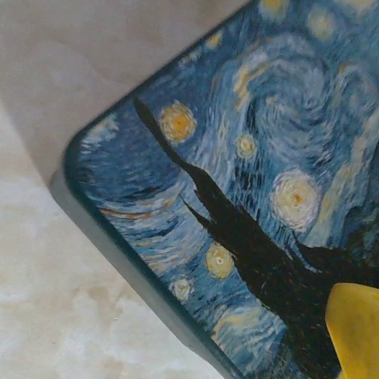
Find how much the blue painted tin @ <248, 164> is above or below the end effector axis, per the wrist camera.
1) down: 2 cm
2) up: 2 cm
2
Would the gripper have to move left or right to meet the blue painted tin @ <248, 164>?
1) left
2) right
2
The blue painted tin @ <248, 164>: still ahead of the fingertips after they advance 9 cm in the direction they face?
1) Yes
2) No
2
